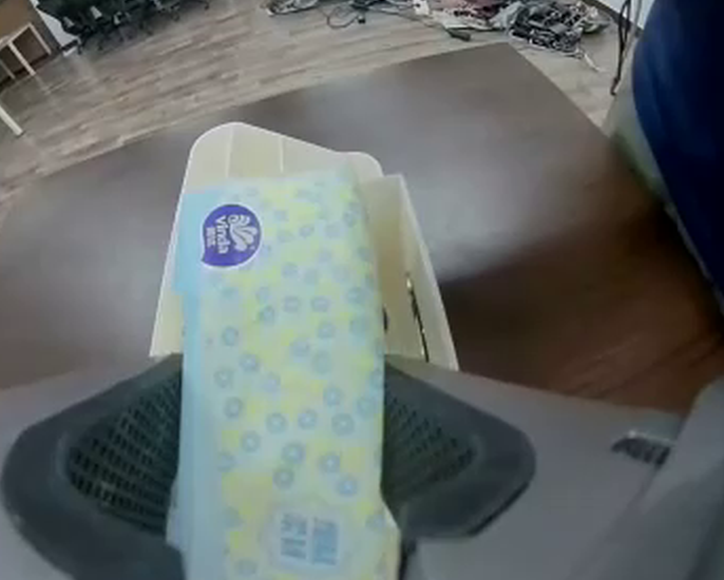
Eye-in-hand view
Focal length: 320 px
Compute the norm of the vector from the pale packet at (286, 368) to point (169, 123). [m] about 1.993 m
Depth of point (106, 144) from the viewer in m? about 1.421 m
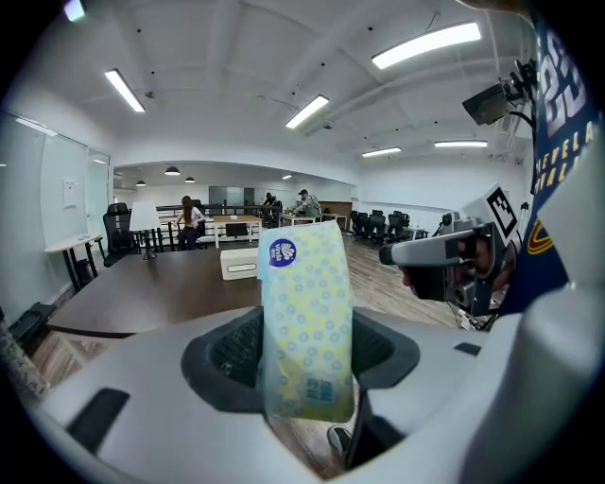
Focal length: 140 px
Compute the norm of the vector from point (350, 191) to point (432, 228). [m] about 3.441 m
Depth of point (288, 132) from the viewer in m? about 3.611 m
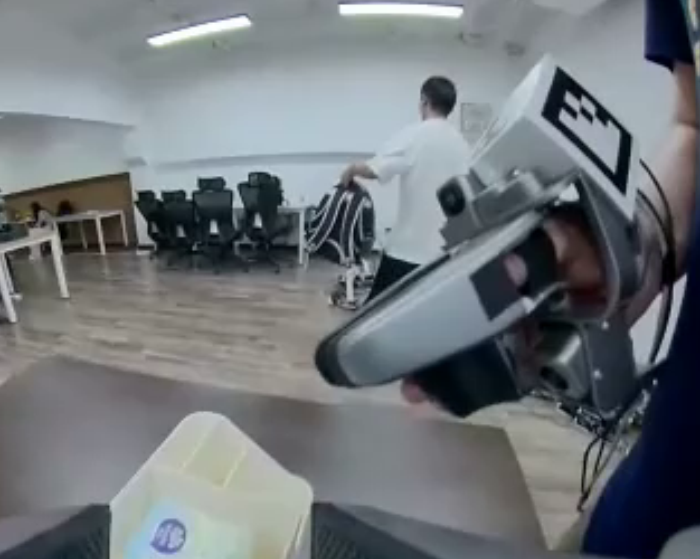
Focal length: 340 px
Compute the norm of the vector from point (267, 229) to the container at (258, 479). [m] about 3.785 m
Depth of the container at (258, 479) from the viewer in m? about 0.239 m
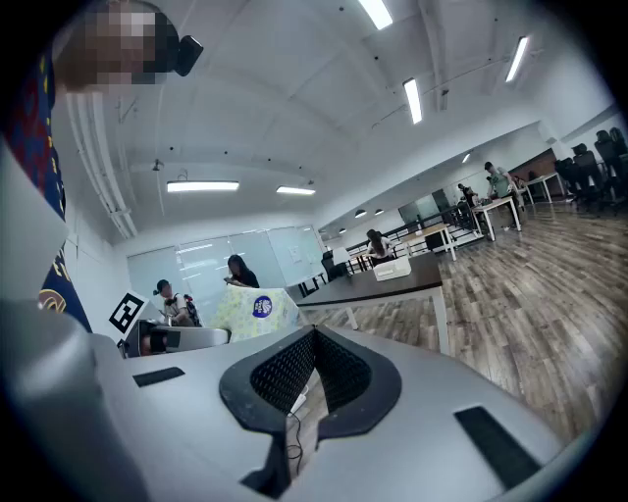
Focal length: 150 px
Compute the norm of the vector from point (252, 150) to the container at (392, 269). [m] about 3.311 m
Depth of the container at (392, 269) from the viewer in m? about 0.944 m
